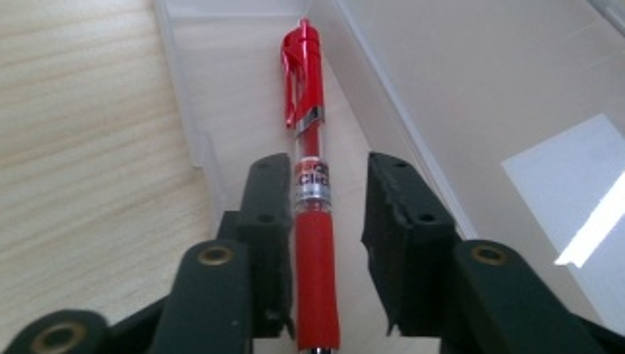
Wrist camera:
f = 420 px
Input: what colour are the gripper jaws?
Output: black, or very dark
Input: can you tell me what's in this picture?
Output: a pen is lying in a see-through plastic box on a wood-grain surface, with a gripper's two jaws on either side of it.
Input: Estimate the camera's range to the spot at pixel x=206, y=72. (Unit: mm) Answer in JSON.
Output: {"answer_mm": 158}
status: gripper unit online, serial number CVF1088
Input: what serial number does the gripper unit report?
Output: the gripper unit's serial number is CVF1088.
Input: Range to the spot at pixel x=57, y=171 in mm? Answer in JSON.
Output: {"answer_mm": 122}
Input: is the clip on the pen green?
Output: no, the clip is red
